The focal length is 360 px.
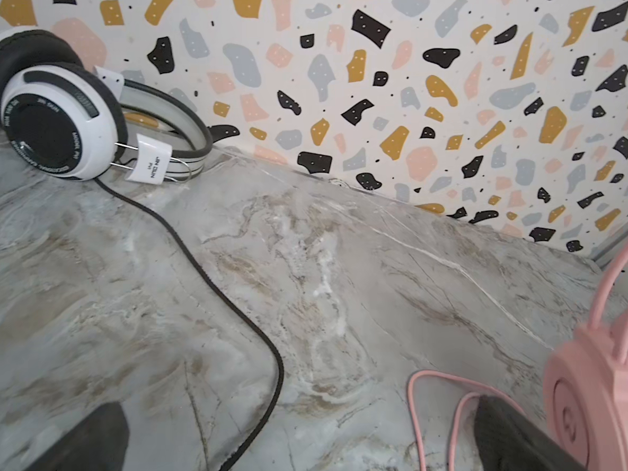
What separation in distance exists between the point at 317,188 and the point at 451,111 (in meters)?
0.232

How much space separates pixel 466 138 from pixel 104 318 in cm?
54.2

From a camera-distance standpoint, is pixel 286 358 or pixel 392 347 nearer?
pixel 286 358

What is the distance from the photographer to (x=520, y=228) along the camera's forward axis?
28.37 inches

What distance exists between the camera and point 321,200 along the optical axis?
505mm

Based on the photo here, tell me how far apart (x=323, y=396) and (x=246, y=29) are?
0.392 metres

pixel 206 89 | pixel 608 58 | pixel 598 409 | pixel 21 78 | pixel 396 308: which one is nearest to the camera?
pixel 598 409

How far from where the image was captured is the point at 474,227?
64.2 centimetres

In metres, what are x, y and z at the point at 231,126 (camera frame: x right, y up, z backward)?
(-0.120, 0.148, -0.507)

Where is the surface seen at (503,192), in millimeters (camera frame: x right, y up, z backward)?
(342, 74, -652)

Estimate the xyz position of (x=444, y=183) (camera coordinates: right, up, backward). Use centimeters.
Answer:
(22.6, 8.5, -62.5)

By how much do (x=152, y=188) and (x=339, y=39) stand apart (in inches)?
11.36

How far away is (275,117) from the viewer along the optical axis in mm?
507

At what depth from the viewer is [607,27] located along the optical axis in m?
0.480

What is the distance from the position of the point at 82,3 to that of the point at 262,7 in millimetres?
202

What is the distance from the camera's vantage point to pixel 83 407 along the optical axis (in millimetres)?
234

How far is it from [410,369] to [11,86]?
1.434 feet

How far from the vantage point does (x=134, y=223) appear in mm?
346

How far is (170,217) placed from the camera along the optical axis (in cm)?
37.1

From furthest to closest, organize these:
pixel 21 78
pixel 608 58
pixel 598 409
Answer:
pixel 608 58
pixel 21 78
pixel 598 409

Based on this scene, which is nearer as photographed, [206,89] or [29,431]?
[29,431]

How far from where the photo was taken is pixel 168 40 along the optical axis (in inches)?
16.61

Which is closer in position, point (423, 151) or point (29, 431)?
point (29, 431)
